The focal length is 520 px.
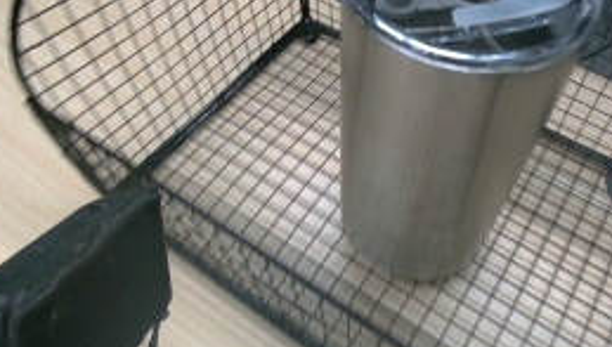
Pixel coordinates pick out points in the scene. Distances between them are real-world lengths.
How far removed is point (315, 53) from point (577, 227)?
0.739ft

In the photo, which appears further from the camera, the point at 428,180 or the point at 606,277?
the point at 606,277

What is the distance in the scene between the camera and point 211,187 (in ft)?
1.102

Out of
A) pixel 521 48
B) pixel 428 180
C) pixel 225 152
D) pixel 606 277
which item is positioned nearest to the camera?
pixel 521 48

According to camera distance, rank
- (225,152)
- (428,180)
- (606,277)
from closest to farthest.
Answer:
(428,180) → (606,277) → (225,152)

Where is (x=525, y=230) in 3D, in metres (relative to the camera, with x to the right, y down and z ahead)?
(0.133, 0.034, 0.296)

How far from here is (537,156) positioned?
1.062 feet

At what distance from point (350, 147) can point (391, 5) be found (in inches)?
2.89

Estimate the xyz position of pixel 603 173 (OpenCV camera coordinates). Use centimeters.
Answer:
(19.4, 0.0, 31.3)

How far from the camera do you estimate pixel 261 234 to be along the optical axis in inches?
12.36

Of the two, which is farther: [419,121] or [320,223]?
[320,223]

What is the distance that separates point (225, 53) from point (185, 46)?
1.38 inches

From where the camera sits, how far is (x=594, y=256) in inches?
11.18

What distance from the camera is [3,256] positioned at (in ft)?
1.068

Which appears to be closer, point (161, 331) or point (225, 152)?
point (161, 331)

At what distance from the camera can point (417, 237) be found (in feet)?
0.796

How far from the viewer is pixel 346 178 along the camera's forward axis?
0.252 meters

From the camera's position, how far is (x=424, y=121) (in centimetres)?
18.0

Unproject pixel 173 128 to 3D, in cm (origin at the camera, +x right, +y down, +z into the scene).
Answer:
(-8.9, -3.1, 36.5)

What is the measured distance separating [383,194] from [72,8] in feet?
1.141

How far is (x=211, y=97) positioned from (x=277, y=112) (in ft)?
0.163

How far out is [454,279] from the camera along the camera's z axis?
283 millimetres

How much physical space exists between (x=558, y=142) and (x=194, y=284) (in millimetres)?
248
